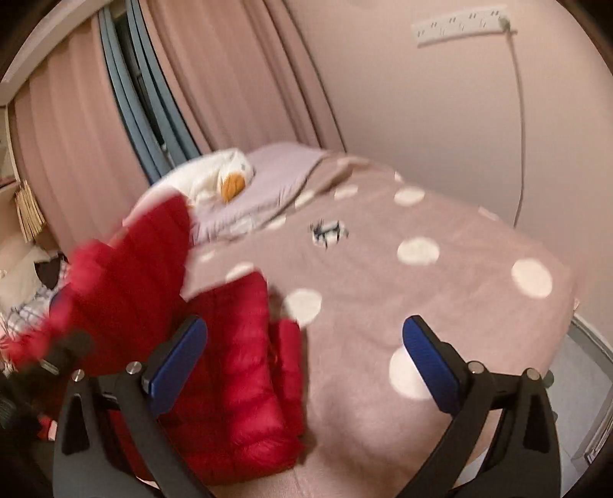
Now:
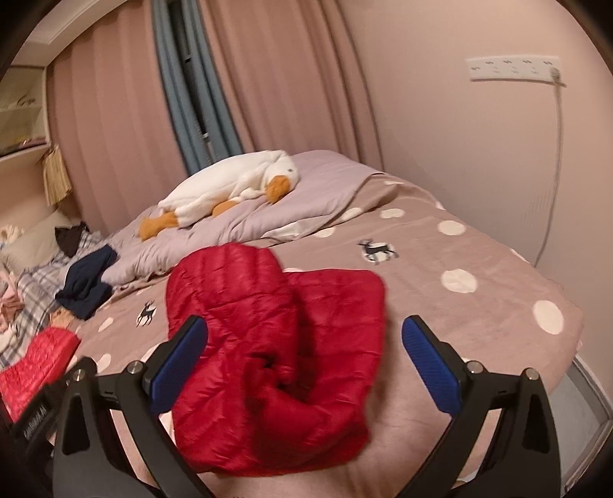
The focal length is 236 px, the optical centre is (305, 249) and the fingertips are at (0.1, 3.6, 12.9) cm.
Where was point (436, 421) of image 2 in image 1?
[418, 417]
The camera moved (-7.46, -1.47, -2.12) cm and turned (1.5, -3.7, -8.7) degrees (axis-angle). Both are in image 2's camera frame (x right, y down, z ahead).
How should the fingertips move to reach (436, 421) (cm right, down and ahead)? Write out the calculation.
Match in image 1: (418, 417)
Lens distortion: too large to triangulate
Depth ≈ 17.7 cm
Right of the camera ≈ 14.6 cm
Down from the camera ≈ 19.3 cm
From the fingertips = (right, down, depth) - fingertips = (14.6, 19.3, 17.7) - (0.1, 3.6, 12.9) = (14.5, 15.7, 4.8) cm
Between the fingers? no
